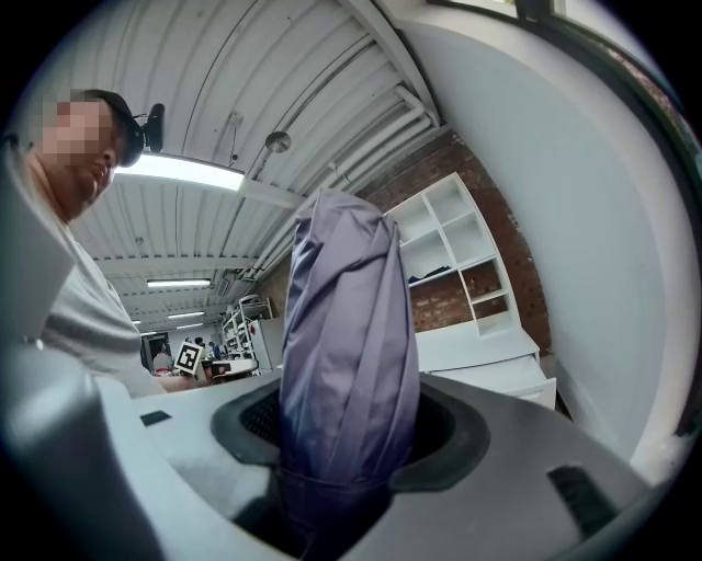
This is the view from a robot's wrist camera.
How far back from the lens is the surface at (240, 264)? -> 302 cm
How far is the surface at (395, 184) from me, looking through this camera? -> 156 cm
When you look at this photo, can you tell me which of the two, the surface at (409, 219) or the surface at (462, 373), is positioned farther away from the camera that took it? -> the surface at (409, 219)
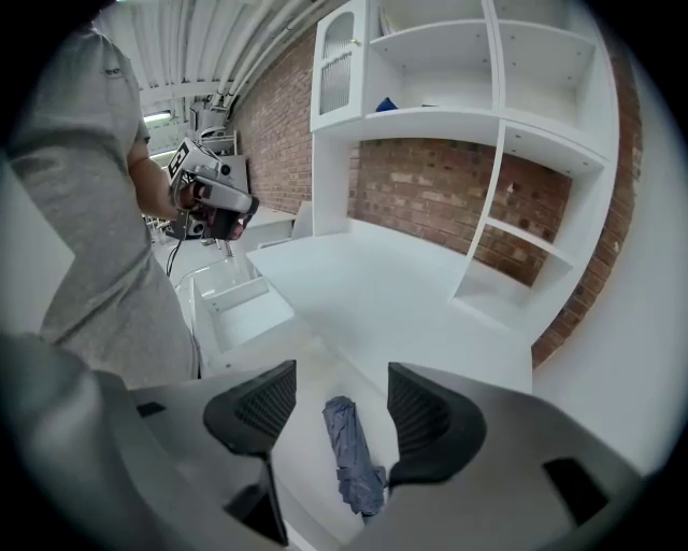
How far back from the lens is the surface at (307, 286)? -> 48 cm
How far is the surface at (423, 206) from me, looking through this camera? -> 67 cm
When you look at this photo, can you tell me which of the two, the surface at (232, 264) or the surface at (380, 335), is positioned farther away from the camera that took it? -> the surface at (232, 264)
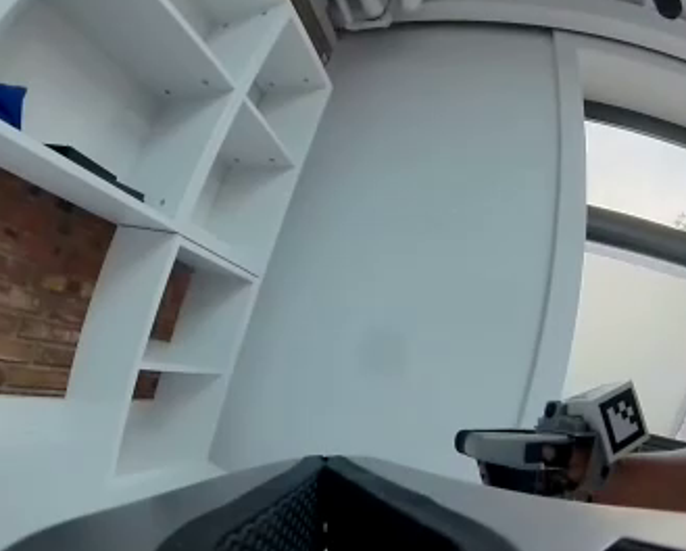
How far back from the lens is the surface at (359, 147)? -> 122 cm
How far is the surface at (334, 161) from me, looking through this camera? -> 123 cm
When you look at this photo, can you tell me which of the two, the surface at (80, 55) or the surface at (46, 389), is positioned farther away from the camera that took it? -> the surface at (46, 389)
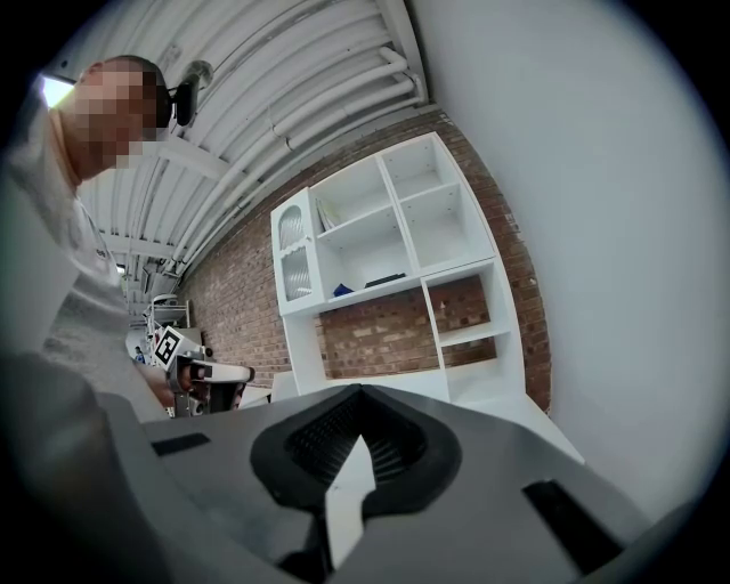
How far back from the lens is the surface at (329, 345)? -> 110 cm
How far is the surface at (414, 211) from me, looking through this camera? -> 72 cm
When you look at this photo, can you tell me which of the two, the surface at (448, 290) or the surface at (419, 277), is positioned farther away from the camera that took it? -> the surface at (448, 290)
